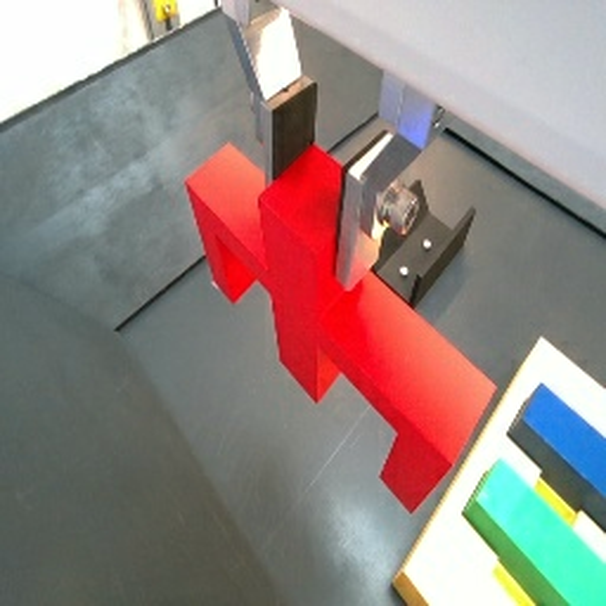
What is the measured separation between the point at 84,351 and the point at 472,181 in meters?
0.550

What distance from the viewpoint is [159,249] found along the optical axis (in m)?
0.469

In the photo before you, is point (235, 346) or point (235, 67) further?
point (235, 67)

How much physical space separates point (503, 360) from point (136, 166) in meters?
0.468

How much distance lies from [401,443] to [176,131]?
42.7 cm

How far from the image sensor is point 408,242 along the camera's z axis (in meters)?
0.500

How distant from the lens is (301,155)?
0.510 ft

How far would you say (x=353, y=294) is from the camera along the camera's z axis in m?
0.168

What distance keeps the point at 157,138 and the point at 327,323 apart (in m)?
0.390

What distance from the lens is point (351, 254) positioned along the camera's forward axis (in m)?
0.134

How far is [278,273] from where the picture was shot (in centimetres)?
16.7

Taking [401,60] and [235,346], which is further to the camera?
[235,346]

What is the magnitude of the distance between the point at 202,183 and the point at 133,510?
0.206 metres

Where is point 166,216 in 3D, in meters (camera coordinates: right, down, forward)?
(-0.165, -0.085, 0.472)

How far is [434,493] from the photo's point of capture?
0.359 meters

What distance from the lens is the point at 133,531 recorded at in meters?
0.276

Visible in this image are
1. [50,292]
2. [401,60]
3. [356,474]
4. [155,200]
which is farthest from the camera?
[155,200]

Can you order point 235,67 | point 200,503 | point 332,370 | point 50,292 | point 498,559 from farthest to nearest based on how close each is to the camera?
point 235,67, point 50,292, point 200,503, point 498,559, point 332,370

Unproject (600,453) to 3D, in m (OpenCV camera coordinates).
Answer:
(0.241, 0.088, 0.292)

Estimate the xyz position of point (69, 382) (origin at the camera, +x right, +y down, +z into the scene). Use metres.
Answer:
(-0.210, 0.053, 0.341)

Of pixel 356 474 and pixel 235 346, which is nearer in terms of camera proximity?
pixel 356 474

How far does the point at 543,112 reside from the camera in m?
0.055

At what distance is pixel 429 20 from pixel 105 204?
0.454 m
